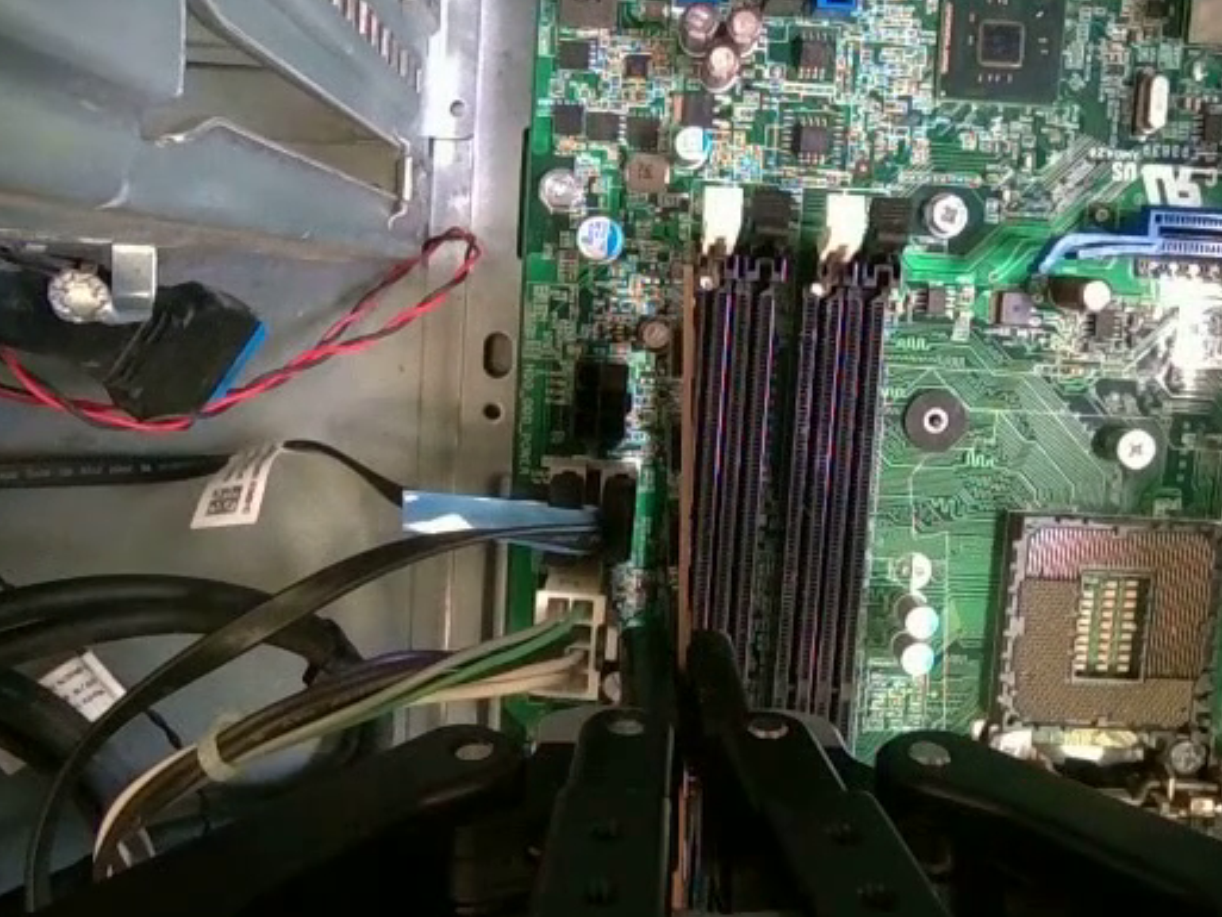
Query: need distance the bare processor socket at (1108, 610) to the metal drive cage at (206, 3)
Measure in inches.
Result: Estimated: 7 inches.
